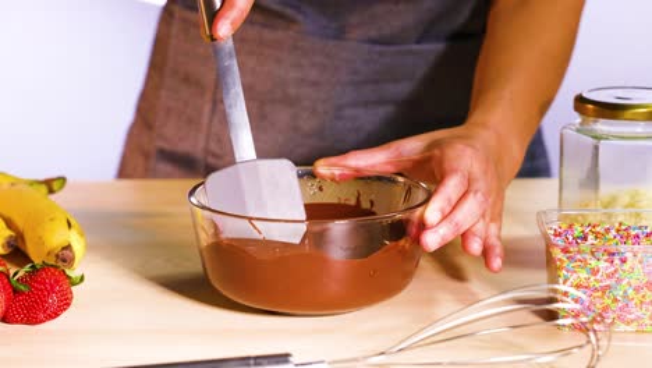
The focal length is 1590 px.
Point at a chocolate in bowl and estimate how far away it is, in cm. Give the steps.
Location: (326, 251)
Edge pixels: (204, 268), (418, 229)
Apparent span = √((418 - 204)² + (268 - 229)²) = 218 px
Physical span ≈ 15.3 cm
Distance from the camera = focal length · physical span / apparent span = 1590 · 15.3 / 218 = 111.6 cm
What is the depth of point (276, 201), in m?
1.16
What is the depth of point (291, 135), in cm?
160.4
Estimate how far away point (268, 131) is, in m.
1.60
